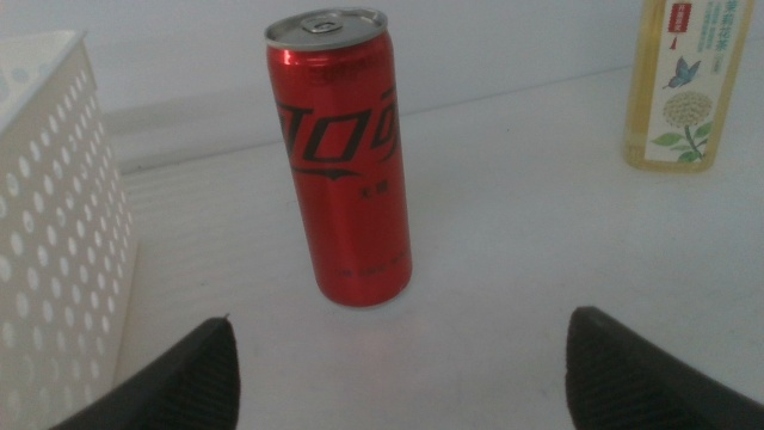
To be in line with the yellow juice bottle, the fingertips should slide 0.19 m right.
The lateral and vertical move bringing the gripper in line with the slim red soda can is 0.02 m left and 0.01 m up.
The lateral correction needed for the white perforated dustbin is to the left.
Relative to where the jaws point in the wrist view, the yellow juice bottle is 0.02 m up.
